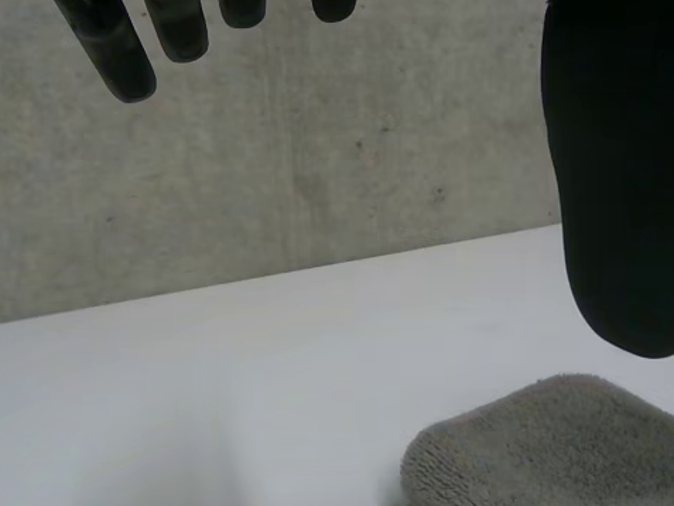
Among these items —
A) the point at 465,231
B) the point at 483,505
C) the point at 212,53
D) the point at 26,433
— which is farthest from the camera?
the point at 465,231

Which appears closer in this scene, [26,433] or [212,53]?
[26,433]

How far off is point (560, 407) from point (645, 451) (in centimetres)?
4.9

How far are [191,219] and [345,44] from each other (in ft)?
0.922

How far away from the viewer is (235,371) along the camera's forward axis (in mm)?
486

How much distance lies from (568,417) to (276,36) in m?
0.512

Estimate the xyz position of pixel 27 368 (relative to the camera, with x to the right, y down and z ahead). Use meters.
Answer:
(-0.284, 0.106, 0.521)

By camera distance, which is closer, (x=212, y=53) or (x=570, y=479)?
(x=570, y=479)

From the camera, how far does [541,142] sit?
789 mm

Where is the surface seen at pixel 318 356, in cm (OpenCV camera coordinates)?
(-1.6, 9.2, 49.7)

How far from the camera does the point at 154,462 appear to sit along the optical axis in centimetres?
37.8

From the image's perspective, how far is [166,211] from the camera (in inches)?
25.79

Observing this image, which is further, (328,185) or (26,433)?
(328,185)

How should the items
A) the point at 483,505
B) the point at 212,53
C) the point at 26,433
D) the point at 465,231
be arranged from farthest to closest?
the point at 465,231 → the point at 212,53 → the point at 26,433 → the point at 483,505

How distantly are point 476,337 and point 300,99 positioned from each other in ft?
1.152

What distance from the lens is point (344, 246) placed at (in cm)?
73.8

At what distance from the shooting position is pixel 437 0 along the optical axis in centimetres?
68.0

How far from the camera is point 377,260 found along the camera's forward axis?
0.735 meters

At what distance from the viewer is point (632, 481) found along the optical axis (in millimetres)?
280

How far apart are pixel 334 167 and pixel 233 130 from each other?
13.3 cm

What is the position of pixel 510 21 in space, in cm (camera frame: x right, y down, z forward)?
(23.2, -30.9, 72.0)

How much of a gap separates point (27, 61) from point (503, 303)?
21.64 inches

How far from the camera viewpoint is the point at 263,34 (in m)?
0.630
